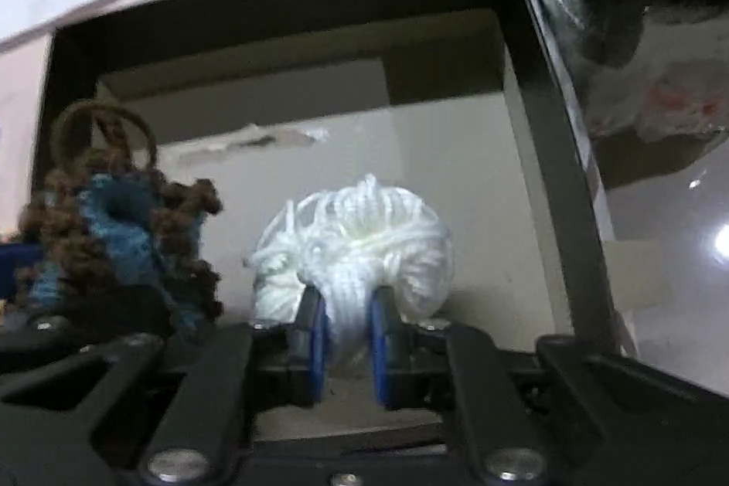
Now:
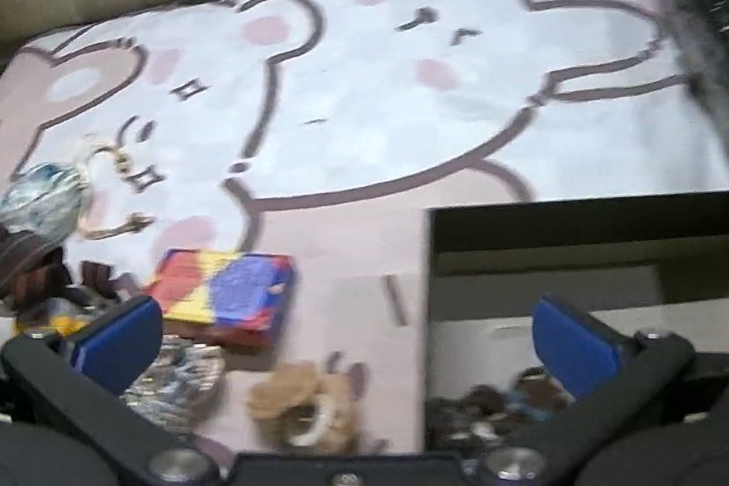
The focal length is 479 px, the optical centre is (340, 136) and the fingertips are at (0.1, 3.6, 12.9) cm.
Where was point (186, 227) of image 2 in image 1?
out of view
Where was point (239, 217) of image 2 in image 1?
out of view
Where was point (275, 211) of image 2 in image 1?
out of view
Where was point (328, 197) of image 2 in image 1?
[30, 34]
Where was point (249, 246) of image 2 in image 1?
out of view
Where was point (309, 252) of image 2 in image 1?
[6, 98]
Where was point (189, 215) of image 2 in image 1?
out of view
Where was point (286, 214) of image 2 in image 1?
out of view
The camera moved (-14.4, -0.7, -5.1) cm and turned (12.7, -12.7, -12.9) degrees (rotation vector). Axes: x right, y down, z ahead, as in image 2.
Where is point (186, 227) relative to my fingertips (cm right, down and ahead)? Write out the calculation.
Same point in image 1: out of view, so can't triangulate
Estimated depth ~ 35.5 cm
Right of the camera ~ -12.0 cm
Down from the camera ~ 7.1 cm
From the fingertips = (right, down, depth) - fingertips = (-12.0, 7.1, 35.5) - (0.1, 3.6, 12.9) = (-12.1, 3.5, 22.6) cm
Between the fingers? no
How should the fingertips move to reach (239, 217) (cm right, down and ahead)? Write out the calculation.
Same point in image 1: out of view, so can't triangulate
Estimated depth ~ 35.5 cm
Right of the camera ~ -7.7 cm
Down from the camera ~ 6.1 cm
From the fingertips = (right, down, depth) - fingertips = (-7.7, 6.1, 35.5) - (0.1, 3.6, 12.9) = (-7.8, 2.5, 22.6) cm
Between the fingers? no
